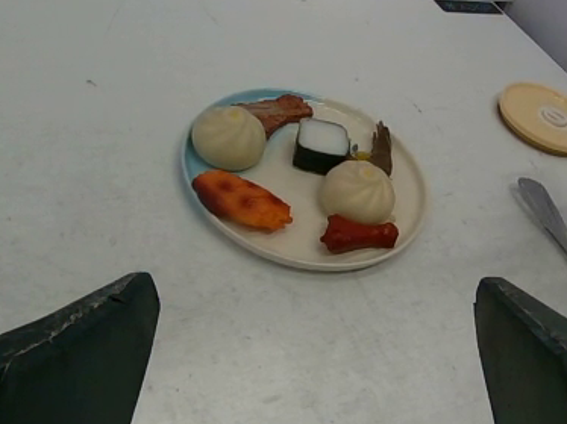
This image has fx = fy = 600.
Seen from the wrist camera, if the arm fetches the white dumpling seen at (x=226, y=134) and brings it back to the gripper's starting point, is the trip out a move to the left?

yes

Scanning the camera image from right to left, does the white dumpling show up later than the gripper?

yes

